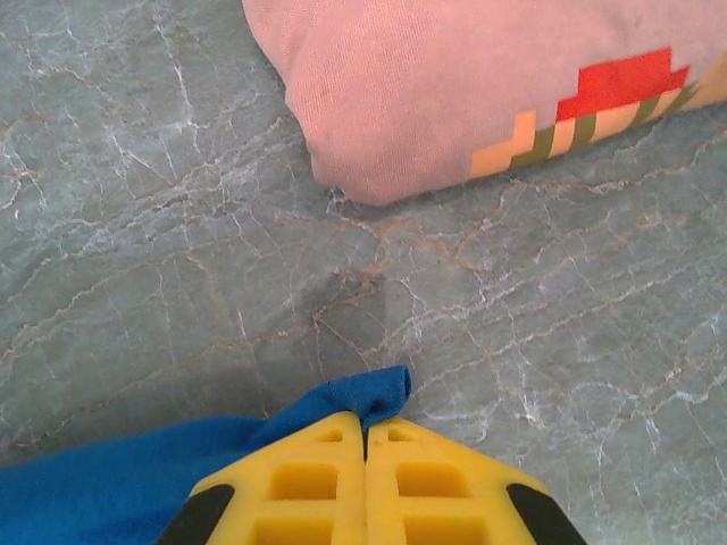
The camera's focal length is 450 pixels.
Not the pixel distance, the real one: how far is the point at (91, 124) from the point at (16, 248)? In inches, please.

Roughly 2.0in

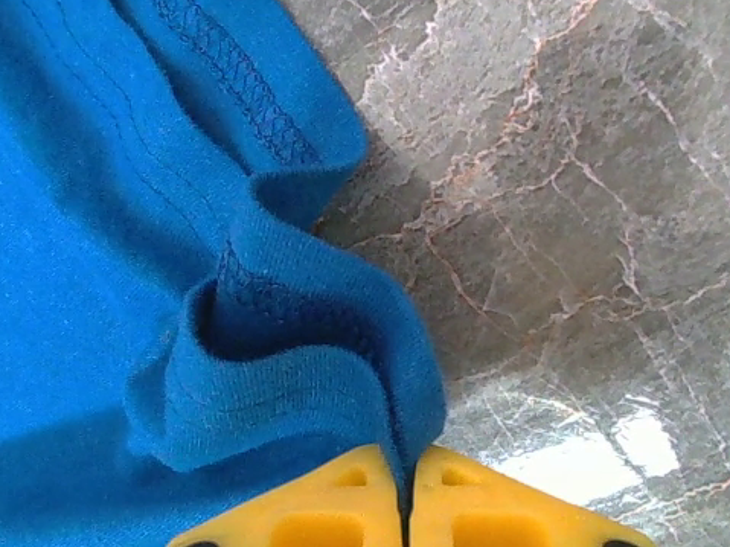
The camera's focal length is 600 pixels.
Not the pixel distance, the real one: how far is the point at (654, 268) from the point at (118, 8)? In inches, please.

Roughly 4.3in

